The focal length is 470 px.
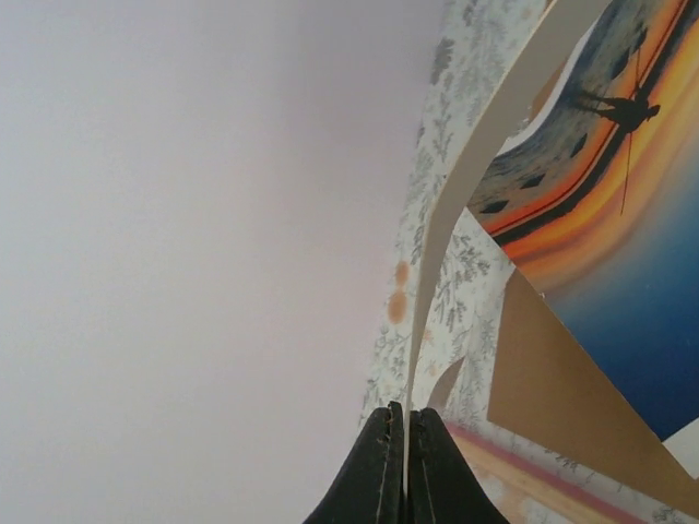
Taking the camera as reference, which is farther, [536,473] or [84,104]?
[84,104]

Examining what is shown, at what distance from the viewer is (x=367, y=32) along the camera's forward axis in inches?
21.15

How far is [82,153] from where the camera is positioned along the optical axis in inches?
17.44

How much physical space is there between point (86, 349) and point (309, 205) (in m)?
0.258

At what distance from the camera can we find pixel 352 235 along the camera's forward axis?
0.564 meters

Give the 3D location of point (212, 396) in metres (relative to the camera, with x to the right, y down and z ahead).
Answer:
(-0.145, 0.144, 0.522)

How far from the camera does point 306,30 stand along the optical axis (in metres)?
0.509

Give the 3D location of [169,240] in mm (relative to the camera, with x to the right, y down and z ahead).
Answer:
(-175, -21, 483)

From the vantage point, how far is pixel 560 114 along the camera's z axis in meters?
0.351

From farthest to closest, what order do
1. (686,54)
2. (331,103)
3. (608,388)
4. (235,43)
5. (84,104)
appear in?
(331,103)
(235,43)
(84,104)
(608,388)
(686,54)

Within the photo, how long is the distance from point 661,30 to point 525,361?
250 millimetres

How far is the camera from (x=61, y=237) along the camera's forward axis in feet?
1.464

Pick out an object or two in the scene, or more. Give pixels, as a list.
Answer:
- thin white mat (445, 218)

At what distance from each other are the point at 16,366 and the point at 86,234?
0.427 feet

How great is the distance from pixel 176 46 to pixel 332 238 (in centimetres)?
24.6

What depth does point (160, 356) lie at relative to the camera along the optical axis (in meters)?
0.495

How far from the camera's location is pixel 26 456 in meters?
0.458

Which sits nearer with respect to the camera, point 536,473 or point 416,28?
point 536,473
